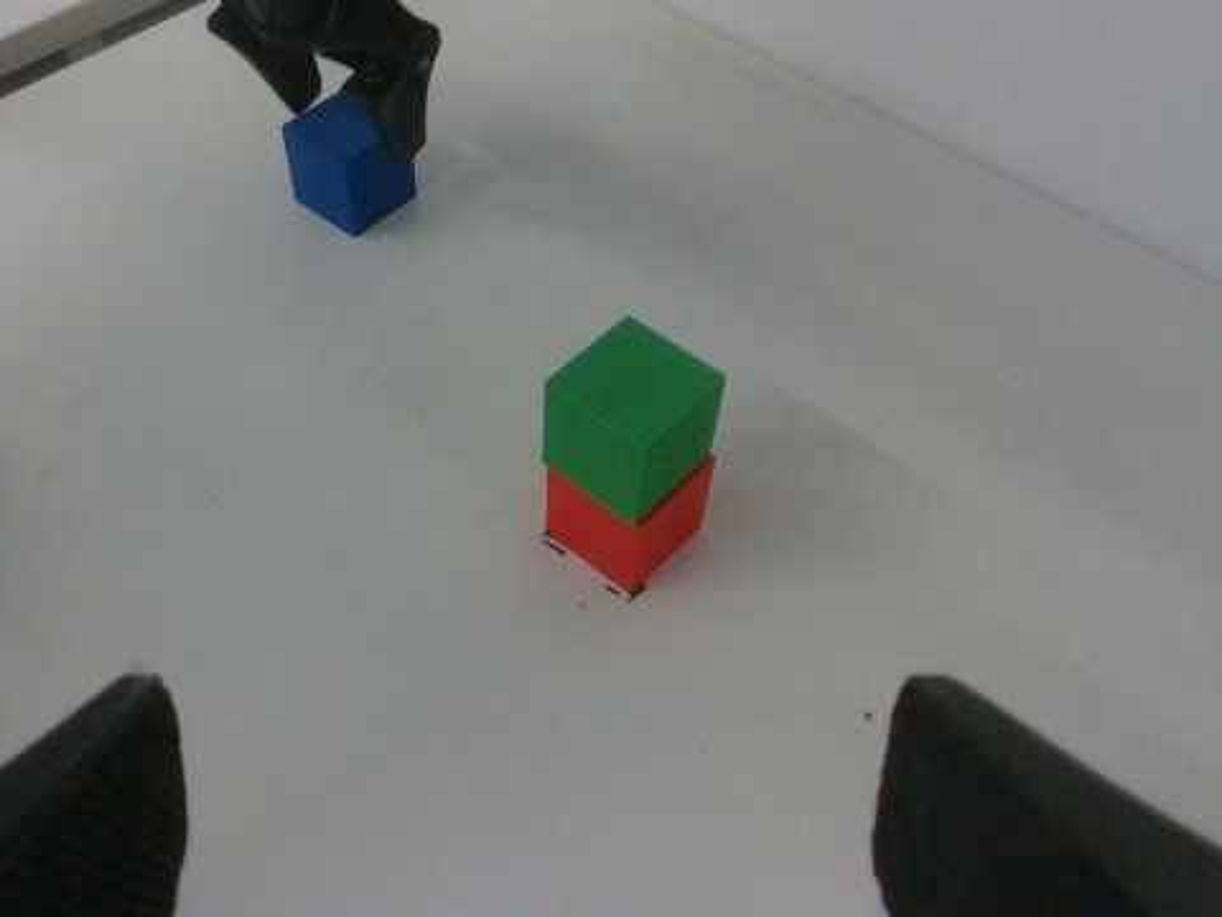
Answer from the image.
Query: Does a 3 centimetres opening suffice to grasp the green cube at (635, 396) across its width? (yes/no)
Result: No.
